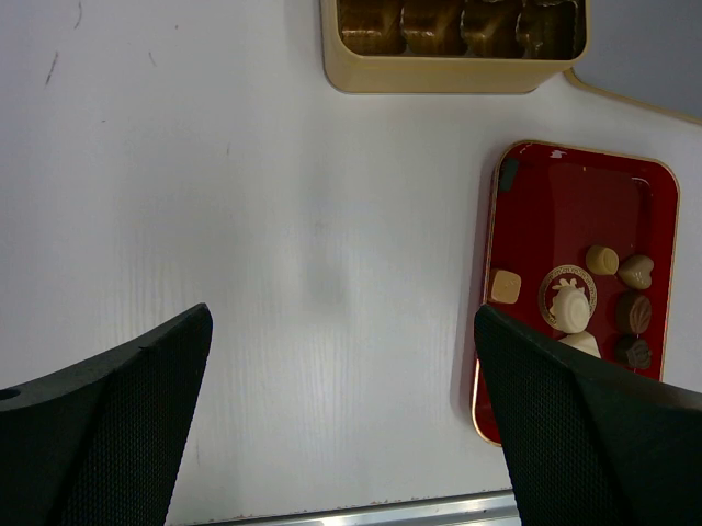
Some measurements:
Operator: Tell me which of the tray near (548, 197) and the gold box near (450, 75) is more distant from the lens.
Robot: The tray
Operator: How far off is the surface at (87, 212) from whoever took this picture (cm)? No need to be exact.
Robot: 29cm
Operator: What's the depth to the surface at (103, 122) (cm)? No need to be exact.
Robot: 29cm
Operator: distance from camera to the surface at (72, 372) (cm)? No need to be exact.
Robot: 9cm
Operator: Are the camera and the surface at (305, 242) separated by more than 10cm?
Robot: Yep
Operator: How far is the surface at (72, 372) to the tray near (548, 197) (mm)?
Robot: 351mm
